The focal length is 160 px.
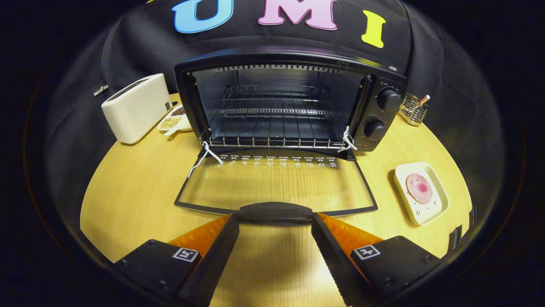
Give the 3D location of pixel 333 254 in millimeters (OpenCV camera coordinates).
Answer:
(40, 76, 76)

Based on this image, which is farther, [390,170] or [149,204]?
[390,170]

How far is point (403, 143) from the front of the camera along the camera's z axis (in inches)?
12.75

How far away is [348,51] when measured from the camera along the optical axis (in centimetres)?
53.2

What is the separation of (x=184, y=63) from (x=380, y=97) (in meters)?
0.28

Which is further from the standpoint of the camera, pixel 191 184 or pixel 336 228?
pixel 191 184

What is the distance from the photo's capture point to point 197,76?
18.0 cm

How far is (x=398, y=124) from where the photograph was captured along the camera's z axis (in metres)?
0.39

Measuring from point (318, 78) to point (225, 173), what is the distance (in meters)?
0.36

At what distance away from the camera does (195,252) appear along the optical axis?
6.7 cm

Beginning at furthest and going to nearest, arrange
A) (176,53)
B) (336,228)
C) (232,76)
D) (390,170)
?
(176,53)
(232,76)
(390,170)
(336,228)

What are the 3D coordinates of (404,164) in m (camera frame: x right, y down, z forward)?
(0.279, 0.027, 0.245)

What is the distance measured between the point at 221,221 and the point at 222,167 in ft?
0.52

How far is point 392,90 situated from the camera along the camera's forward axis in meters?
0.16

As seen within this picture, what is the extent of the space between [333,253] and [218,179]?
0.22 meters

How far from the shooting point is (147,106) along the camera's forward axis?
1.050ft

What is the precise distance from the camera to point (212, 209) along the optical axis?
208mm

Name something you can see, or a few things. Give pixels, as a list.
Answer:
- round pink slice (418, 188)
- small white plate (434, 209)
- white toaster (137, 107)
- tabletop (130, 195)
- door handle (276, 211)
- toaster oven (288, 100)
